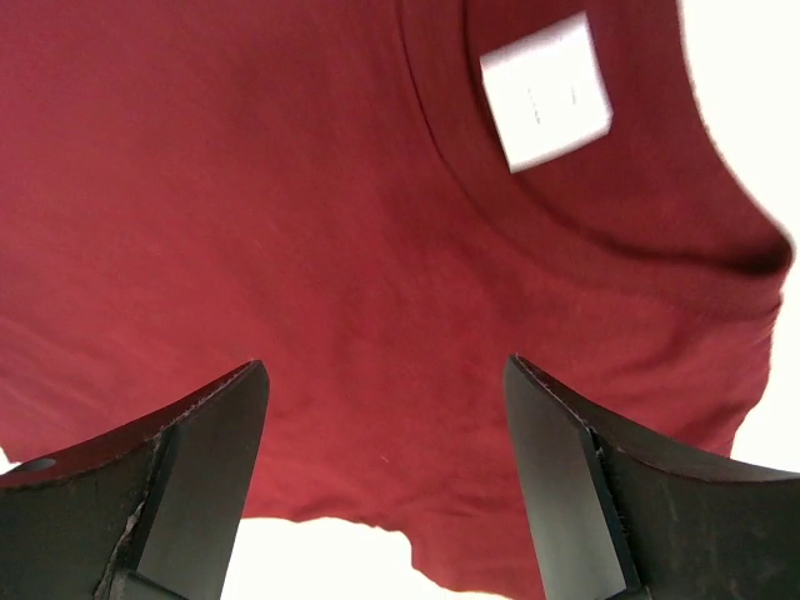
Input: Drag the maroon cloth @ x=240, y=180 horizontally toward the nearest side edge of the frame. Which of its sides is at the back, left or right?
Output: Right
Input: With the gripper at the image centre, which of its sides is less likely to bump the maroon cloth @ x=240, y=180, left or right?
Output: Right
